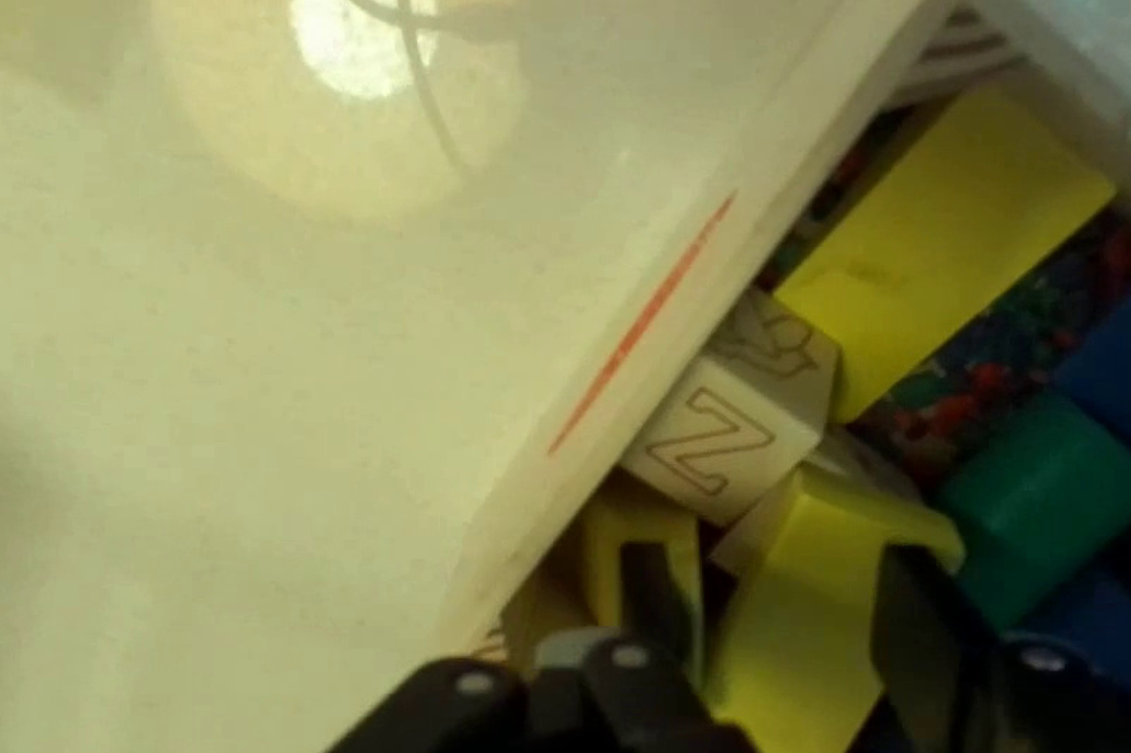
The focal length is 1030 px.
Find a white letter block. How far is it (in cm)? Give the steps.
Position in the image: (724, 433)
Endpoints: (680, 504), (811, 326)
Apparent size = √((811 − 680)² + (504 − 326)²) = 221 px
Actual size ≈ 3.9 cm
Distance = focal length × actual size ÷ apparent size = 1030 × 3.9 ÷ 221 = 18.2 cm
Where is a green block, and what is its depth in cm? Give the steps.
Position in the image: (1042, 502)
Endpoints: (987, 446), (1086, 562)
Apparent size = √((1086 − 987)² + (562 − 446)²) = 153 px
Actual size ≈ 2.7 cm
Distance = focal length × actual size ÷ apparent size = 1030 × 2.7 ÷ 153 = 18.2 cm
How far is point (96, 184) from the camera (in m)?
0.201
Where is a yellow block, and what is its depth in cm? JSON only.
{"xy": [822, 614], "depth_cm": 17.1}
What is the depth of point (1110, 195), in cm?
17.0
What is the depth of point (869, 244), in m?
0.174
